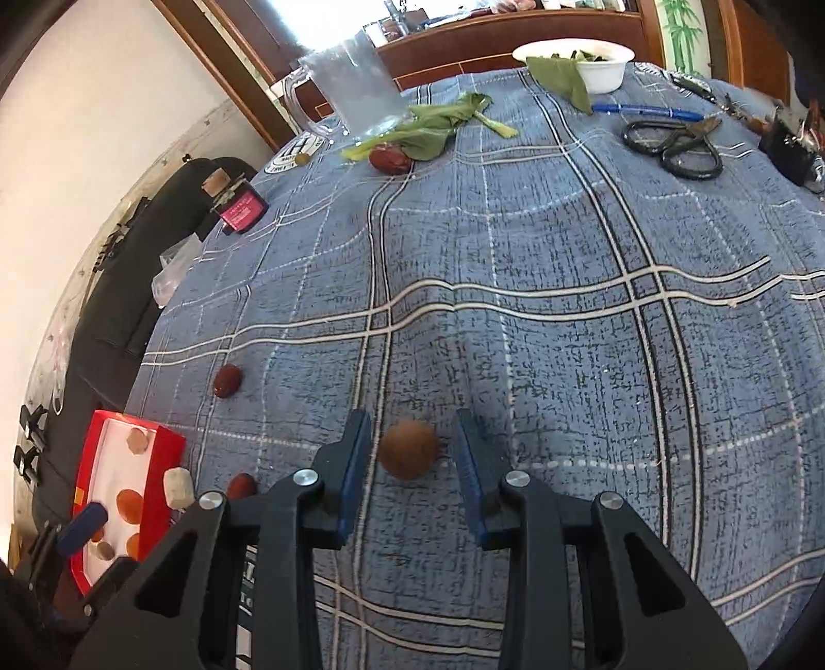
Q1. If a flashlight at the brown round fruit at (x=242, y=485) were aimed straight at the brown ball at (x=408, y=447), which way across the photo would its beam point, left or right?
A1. right

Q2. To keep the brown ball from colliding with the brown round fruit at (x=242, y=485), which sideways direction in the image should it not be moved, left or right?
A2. left

